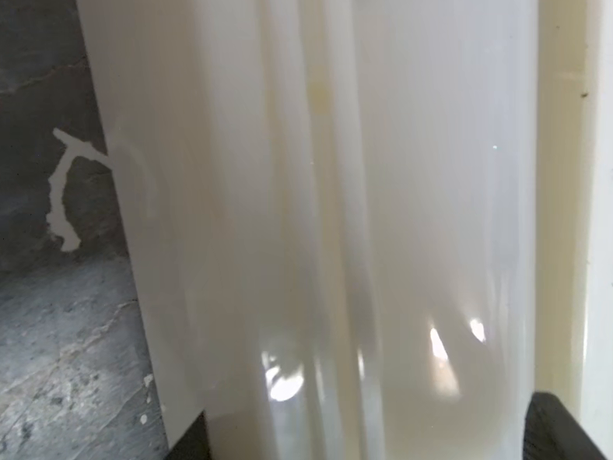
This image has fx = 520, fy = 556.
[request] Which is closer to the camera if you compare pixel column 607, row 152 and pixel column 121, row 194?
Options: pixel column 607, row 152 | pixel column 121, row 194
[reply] pixel column 607, row 152
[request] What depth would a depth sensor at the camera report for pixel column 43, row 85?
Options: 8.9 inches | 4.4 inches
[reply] 4.4 inches
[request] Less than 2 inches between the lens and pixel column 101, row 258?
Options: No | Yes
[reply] No
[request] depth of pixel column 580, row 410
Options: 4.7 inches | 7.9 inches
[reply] 4.7 inches
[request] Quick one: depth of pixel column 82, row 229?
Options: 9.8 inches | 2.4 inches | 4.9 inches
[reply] 4.9 inches
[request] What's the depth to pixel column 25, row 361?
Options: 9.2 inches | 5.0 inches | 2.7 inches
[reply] 5.0 inches
